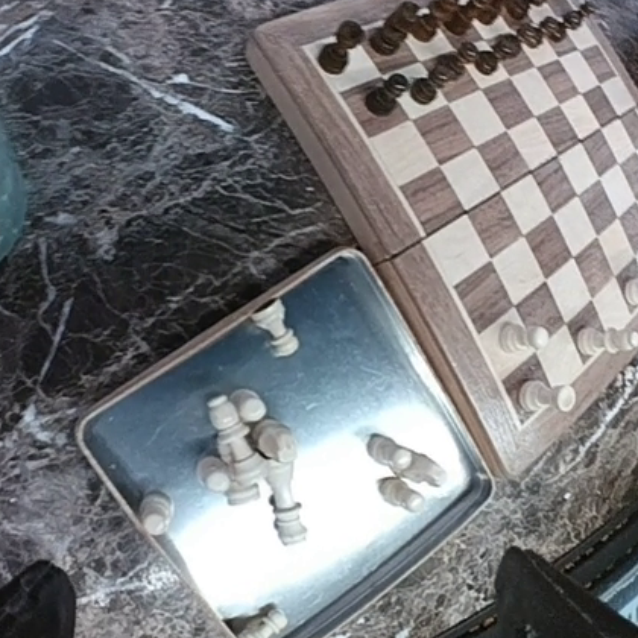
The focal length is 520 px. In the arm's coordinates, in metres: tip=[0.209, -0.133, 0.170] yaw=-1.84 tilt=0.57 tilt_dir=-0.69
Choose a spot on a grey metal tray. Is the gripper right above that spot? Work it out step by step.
Grey metal tray: pixel (363, 360)
Where the gripper would land: (203, 463)
Offset right in the image: about 0.085 m
Offset up in the image: about 0.047 m
Image right, in the arm's axes = (cos(yaw), sin(yaw)) = (cos(-1.84), sin(-1.84)) = (-0.266, -0.964)
Image up, in the arm's axes = (-sin(yaw), cos(yaw)) = (0.964, -0.266)
Move = offset right * image right + offset up * image up = 0.085 * (-0.266, -0.964) + 0.047 * (0.964, -0.266) = (0.023, -0.094) m
New position = tip + move = (0.209, -0.133) + (0.023, -0.094) = (0.232, -0.227) m
Length of the move = sqrt(0.023^2 + (-0.094)^2) = 0.097 m
Lined up (within 0.02 m)? 0.097 >= 0.02, so no
